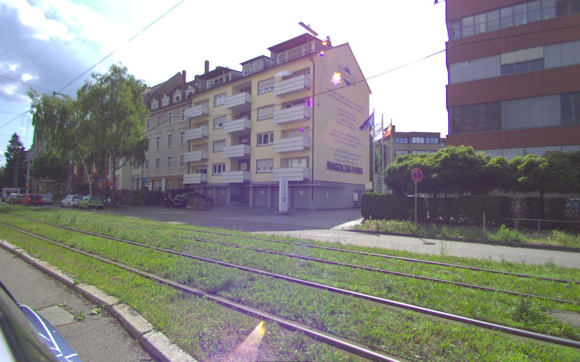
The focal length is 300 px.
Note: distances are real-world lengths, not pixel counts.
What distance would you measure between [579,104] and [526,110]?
134 inches

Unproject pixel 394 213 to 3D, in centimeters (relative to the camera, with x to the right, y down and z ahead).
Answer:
(626, 186, 1723)

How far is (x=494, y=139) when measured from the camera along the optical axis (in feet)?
88.6

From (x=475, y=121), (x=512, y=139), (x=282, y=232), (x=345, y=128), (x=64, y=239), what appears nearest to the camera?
(x=64, y=239)

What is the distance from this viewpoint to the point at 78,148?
1315 inches

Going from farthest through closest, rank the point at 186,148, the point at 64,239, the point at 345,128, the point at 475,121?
the point at 186,148 → the point at 345,128 → the point at 475,121 → the point at 64,239

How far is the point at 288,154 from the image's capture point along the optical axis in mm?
29942

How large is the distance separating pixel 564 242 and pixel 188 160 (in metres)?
36.6

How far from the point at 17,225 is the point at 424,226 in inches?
753

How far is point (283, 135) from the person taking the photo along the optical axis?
31236 mm

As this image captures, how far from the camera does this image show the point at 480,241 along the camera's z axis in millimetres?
11281

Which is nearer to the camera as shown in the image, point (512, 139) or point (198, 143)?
point (512, 139)

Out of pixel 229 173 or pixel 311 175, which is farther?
pixel 229 173

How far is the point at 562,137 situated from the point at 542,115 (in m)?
2.31

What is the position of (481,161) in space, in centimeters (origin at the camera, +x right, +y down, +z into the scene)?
(998, -93, 1535)

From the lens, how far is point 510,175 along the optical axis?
14.1m

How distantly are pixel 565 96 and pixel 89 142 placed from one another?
45574 millimetres

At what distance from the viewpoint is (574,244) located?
32.5ft

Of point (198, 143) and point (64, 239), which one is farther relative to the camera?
point (198, 143)

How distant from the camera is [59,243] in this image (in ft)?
26.1

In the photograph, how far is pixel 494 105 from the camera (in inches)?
1075

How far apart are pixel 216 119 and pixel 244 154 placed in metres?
7.96

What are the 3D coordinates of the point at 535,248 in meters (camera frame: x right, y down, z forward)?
(8.52, 2.28, 10.26)
